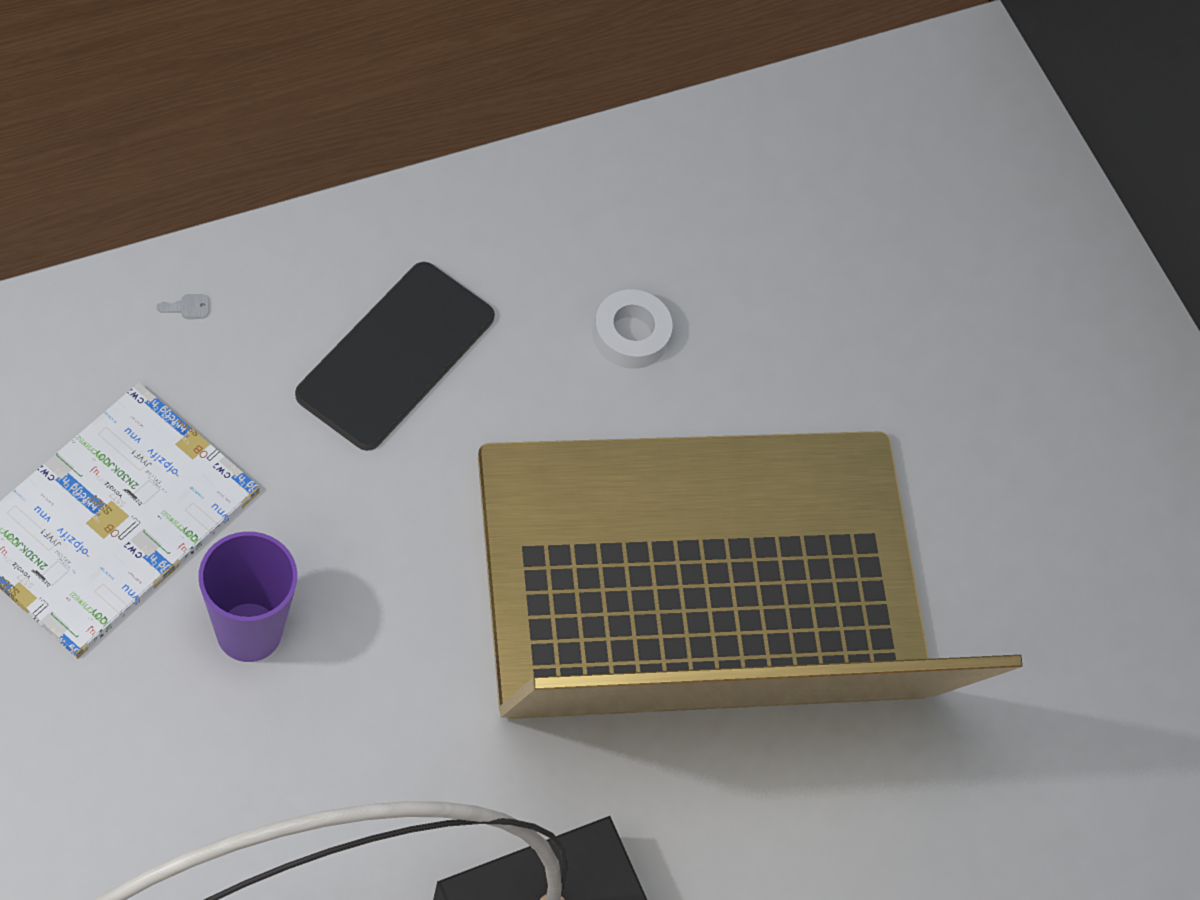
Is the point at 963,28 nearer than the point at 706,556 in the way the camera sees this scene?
No

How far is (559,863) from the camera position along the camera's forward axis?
151.0 centimetres

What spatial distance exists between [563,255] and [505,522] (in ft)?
0.797

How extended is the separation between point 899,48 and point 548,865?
2.693 ft

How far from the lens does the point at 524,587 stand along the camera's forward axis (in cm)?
163.6

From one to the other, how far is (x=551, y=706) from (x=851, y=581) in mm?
269

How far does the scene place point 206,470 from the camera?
1.648 m

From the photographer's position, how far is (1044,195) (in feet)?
6.132

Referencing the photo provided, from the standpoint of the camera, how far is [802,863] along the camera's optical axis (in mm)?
1581

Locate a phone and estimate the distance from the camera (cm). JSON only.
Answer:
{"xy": [394, 356], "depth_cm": 171.3}

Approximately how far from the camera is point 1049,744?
64.78 inches

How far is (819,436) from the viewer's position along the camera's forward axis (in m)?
1.724

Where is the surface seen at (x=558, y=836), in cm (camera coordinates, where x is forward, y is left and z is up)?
(151.9, 2.8, -25.7)

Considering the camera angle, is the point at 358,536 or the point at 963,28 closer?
the point at 358,536

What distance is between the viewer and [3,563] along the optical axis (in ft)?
5.234

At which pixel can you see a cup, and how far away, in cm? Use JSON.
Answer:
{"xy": [248, 590], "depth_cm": 159.6}

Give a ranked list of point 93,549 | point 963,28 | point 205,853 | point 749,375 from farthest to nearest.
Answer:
point 963,28 → point 749,375 → point 93,549 → point 205,853

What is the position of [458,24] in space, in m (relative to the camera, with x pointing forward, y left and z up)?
(2.710, 0.168, 0.504)

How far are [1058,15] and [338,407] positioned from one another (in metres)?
0.683
